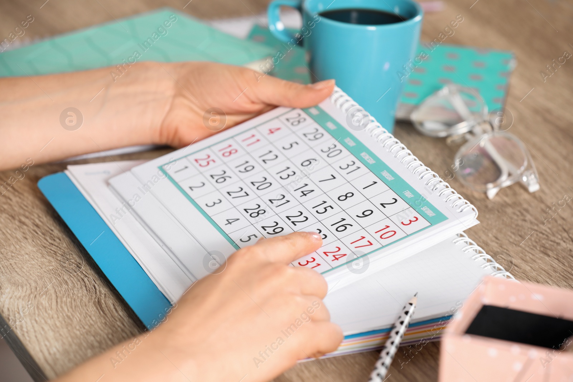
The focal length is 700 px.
Prompt: Given the eyeglasses and the spiral bound calendar, return the one closer to the camera.
Response: the spiral bound calendar

Prompt: Do you know how wide the white spiral binding wire located at column 403, row 154 is? (in millimeters)
Response: 9 millimeters

Prompt: What's the distance between the blue notebook cover located at column 105, row 249 and the white spiral binding wire located at column 403, row 154? (in millimeters)
Response: 195 millimeters

Prompt: Depth estimate for the blue notebook cover, please. (in millimeters)
Response: 422 millimeters

Prompt: Check the length of the spiral bound calendar. (in millimeters)
Response: 223 millimeters

